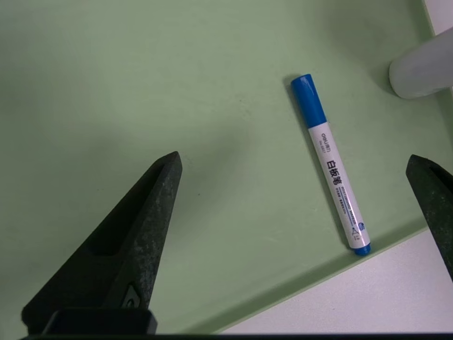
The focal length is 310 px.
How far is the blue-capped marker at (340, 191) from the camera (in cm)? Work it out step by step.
Physical size ≈ 14.5 cm
Edges: (299, 76), (364, 255)
Apparent size = √((364 - 299)² + (255 - 76)²) = 190 px
Depth = focal length × physical size / apparent size = 310 × 14.5 / 190 = 23.7 cm
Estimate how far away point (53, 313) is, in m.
0.06
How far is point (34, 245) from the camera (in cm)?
20.3
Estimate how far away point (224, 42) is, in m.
0.23
